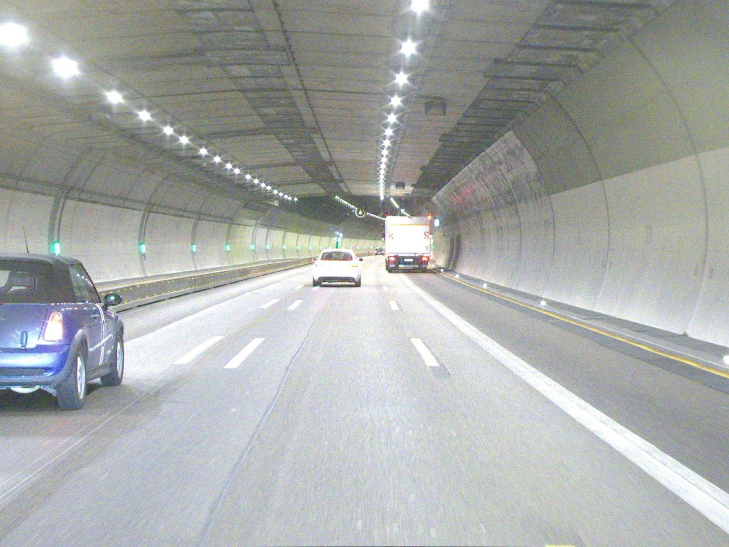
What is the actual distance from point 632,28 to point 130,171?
122ft

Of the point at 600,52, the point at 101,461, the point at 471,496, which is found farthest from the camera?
the point at 600,52

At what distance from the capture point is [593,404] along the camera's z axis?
597 inches

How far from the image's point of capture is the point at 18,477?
1020 cm

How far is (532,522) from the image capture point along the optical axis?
8617 mm

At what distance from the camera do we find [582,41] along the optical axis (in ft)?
88.3

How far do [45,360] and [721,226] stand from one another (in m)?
15.0

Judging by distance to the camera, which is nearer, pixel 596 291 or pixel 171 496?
pixel 171 496

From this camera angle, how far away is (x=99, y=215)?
57.2 meters

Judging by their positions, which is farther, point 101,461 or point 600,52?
point 600,52

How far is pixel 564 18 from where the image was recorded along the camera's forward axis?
24343 millimetres

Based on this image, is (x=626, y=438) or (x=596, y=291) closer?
(x=626, y=438)

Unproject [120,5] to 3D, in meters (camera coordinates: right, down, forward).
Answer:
(-3.76, -4.12, 24.16)

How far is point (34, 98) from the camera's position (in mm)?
35908

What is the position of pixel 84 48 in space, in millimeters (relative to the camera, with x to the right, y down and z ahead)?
(-5104, -4067, 28492)

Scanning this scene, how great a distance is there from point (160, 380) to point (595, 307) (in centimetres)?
2028

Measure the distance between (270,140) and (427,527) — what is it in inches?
1905

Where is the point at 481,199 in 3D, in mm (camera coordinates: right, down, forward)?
(5825, -3638, 77512)

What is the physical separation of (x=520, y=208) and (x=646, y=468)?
4881 centimetres

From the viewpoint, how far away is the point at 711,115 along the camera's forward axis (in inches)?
954

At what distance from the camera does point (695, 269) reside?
2692 cm

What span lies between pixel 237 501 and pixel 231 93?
98.7ft

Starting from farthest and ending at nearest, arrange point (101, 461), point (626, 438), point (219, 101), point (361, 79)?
point (219, 101) → point (361, 79) → point (626, 438) → point (101, 461)
